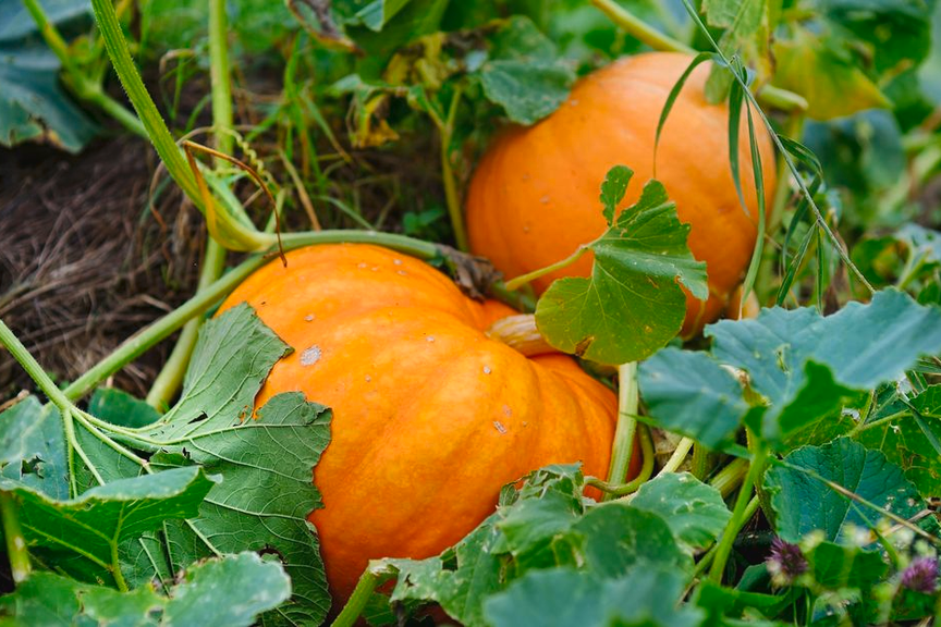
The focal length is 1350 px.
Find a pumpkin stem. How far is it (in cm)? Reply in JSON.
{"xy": [521, 334], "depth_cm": 114.2}
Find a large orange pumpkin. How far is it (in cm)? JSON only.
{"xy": [416, 402], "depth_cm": 101.2}
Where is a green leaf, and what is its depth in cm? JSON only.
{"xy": [792, 367], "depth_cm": 83.8}
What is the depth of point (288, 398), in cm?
100.5
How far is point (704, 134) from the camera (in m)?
1.207
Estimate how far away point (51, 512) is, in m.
0.884
